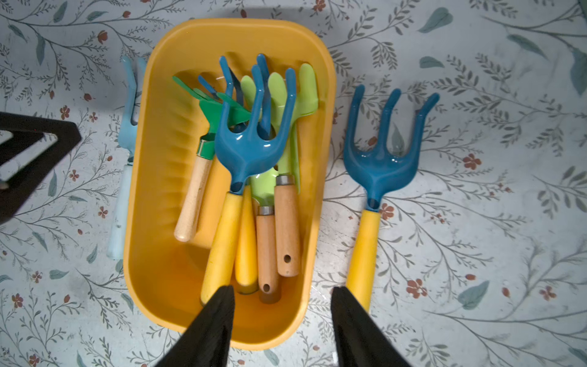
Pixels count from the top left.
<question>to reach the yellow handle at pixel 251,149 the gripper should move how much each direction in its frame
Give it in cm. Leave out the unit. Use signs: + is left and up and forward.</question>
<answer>[3.5, 2.3, 13.1]</answer>
